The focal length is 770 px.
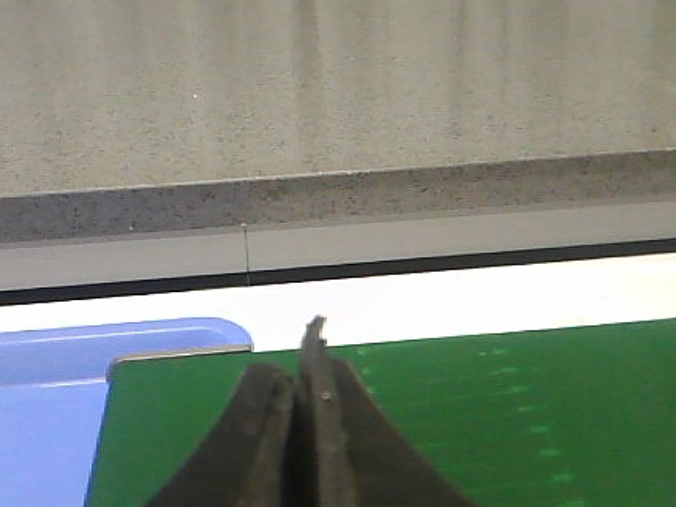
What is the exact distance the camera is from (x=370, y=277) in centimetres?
62.8

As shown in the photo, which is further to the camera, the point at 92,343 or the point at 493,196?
the point at 493,196

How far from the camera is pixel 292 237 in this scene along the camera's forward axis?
608 mm

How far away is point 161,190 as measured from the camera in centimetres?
56.5

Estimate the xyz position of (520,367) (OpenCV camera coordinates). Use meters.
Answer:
(0.096, 0.060, 0.420)

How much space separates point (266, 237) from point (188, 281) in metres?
0.075

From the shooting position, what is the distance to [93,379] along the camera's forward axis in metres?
0.516

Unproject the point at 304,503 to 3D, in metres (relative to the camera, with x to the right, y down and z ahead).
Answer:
(-0.004, 0.032, 0.100)

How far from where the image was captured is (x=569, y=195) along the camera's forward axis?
60.4 centimetres

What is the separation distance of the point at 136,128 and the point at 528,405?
0.422 m

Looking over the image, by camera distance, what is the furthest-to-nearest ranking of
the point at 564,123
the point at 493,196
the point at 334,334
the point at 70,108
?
the point at 70,108 → the point at 564,123 → the point at 493,196 → the point at 334,334

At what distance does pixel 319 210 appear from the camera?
59.2 cm

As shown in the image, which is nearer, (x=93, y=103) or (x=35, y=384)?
(x=35, y=384)

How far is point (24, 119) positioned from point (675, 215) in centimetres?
55.8

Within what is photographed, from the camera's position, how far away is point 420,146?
0.618 meters

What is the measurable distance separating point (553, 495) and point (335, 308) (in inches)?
10.58

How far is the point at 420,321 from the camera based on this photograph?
1.883ft

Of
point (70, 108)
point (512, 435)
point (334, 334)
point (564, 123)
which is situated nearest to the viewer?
point (512, 435)

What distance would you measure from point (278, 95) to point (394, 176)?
0.204 metres

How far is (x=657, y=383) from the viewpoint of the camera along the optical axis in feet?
1.340

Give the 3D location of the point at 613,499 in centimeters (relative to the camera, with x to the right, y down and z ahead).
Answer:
(11.7, 10.5, 34.4)

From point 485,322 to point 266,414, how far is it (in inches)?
19.35

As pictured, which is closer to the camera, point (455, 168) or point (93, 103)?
point (455, 168)
